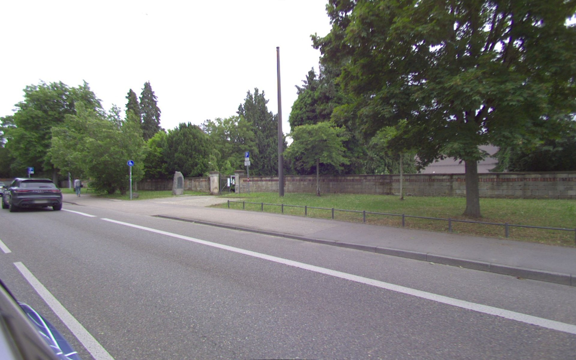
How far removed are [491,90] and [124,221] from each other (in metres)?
10.7

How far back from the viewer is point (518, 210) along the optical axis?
10440mm

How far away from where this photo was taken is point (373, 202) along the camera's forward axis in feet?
45.3

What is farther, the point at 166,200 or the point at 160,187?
the point at 160,187

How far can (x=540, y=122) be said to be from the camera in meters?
8.01

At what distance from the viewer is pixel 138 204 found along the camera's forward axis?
55.9 feet

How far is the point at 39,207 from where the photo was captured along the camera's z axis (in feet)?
47.1

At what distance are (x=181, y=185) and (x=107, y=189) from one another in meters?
6.69

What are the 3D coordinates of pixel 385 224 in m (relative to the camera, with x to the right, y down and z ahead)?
(2.89, 1.25, 8.52)

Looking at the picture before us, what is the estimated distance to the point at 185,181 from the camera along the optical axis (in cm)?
3065

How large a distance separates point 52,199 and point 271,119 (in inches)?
2179

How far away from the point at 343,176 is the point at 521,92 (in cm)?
1387

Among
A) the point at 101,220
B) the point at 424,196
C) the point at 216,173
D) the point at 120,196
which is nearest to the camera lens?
the point at 101,220

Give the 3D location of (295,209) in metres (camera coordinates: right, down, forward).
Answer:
(0.52, 1.22, 12.45)

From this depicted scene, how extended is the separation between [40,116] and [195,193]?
3837 cm

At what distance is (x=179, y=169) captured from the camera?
30449mm

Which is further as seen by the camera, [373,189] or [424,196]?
[373,189]

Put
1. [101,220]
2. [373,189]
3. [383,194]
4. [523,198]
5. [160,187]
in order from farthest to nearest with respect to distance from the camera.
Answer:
[160,187]
[373,189]
[383,194]
[523,198]
[101,220]

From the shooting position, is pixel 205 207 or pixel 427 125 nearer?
pixel 427 125

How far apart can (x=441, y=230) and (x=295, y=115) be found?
1614 centimetres

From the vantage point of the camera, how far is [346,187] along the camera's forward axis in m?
19.8

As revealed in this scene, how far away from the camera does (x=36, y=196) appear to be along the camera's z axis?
512 inches

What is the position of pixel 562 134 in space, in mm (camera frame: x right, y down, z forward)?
(7726, -1204, 8299)
